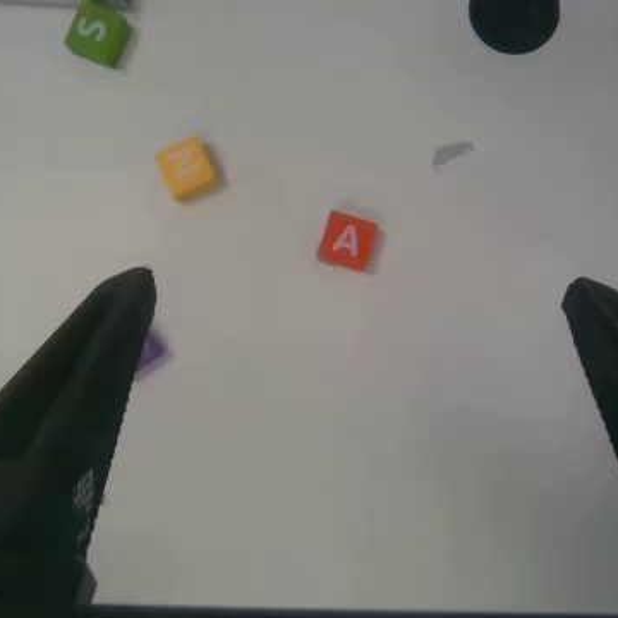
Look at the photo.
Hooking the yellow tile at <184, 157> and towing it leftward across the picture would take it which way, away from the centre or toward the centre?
Away from the centre
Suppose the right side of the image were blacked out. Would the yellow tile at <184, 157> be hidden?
No
